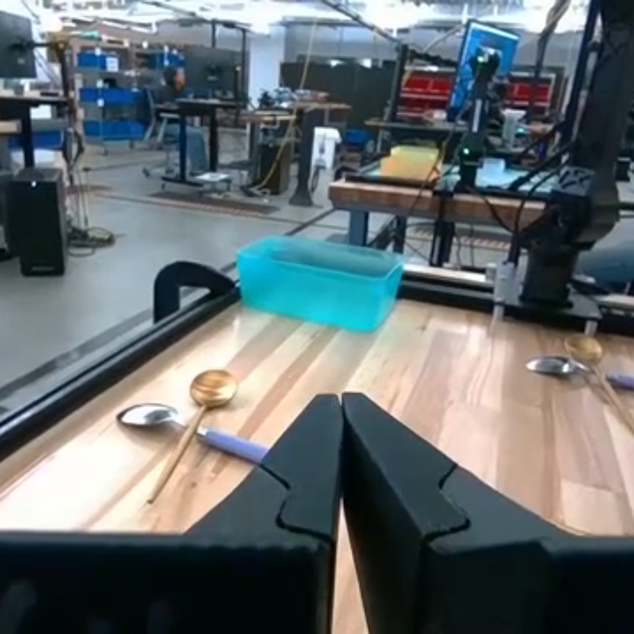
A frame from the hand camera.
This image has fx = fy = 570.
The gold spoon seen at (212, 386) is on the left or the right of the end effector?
left
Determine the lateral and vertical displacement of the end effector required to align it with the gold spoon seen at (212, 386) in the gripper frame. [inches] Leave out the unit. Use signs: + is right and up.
-3.1, -6.3
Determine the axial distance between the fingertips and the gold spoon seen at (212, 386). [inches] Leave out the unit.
13.2
